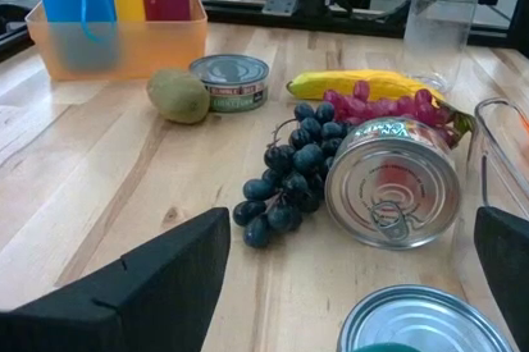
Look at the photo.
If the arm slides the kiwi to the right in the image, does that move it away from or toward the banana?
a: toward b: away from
a: toward
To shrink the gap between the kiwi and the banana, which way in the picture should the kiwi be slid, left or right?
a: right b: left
a: right
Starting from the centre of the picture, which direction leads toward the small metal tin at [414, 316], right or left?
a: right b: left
a: right
